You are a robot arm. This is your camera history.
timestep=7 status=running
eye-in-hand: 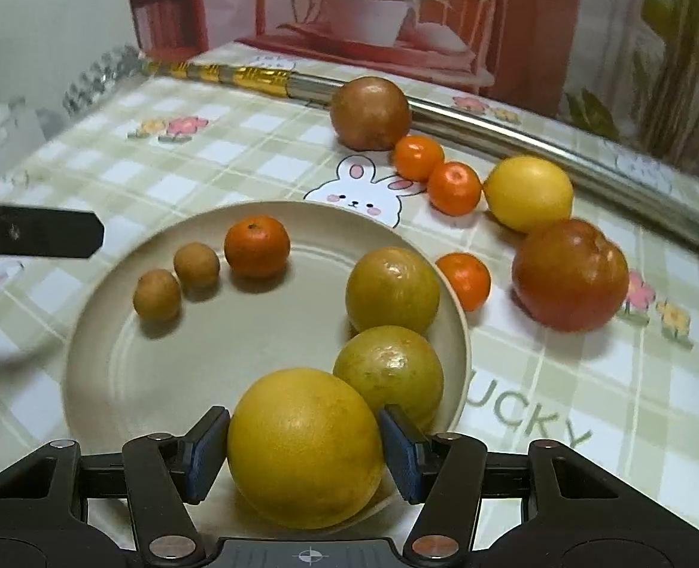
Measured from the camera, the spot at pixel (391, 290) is 20.5 centimetres away.
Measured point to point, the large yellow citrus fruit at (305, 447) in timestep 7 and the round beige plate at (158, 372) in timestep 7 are 13.0 centimetres apart.
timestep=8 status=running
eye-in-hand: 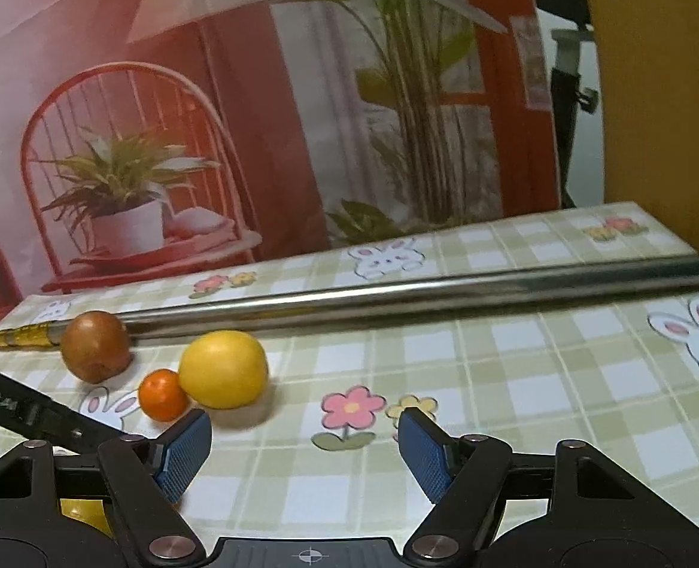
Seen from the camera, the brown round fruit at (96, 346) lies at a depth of 33.2 centimetres.
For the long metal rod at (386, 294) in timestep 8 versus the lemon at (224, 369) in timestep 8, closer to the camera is the lemon.
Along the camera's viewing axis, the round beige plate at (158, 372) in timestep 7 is 21.1 centimetres out.
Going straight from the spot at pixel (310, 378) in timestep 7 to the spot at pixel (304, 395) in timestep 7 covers 0.8 centimetres.
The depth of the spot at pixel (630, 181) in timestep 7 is 31.8 centimetres.
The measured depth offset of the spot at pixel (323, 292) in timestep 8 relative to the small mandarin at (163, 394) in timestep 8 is 7.4 centimetres.
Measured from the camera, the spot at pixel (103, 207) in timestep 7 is 31.6 centimetres away.
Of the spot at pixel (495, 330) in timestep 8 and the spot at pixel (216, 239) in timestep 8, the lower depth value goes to the spot at pixel (495, 330) in timestep 8.
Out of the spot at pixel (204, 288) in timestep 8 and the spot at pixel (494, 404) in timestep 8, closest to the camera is the spot at pixel (494, 404) in timestep 8.
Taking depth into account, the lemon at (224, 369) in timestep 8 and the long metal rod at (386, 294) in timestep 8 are 13.7 centimetres apart.
